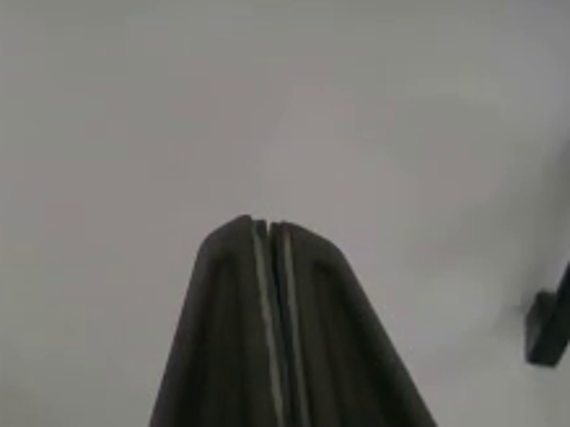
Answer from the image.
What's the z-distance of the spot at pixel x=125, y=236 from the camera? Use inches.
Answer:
13.8 inches.
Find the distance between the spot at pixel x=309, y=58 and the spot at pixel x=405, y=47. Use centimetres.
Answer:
2.9 centimetres.
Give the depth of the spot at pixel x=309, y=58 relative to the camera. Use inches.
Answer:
10.6 inches.
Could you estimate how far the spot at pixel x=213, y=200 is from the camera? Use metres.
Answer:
0.325 metres.
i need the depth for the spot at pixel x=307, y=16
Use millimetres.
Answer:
258 millimetres.
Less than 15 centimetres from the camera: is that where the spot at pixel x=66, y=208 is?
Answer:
No.
